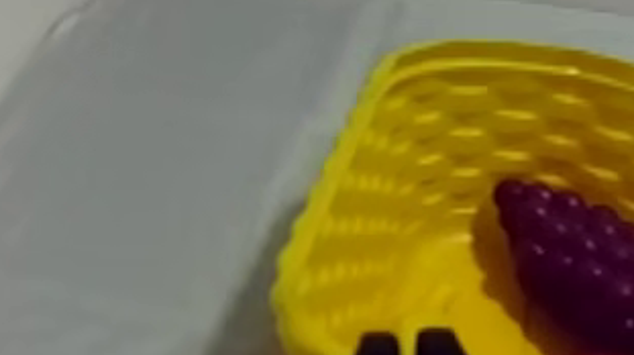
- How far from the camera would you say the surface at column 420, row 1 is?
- 681 millimeters
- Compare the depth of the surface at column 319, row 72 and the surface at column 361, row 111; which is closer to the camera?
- The surface at column 361, row 111
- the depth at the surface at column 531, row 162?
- 401 millimeters
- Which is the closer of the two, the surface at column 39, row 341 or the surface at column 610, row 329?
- The surface at column 610, row 329
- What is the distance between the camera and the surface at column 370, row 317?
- 358 millimeters
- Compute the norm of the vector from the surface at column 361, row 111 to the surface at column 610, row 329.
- 146 millimeters
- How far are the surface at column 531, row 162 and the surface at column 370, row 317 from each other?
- 121 millimeters
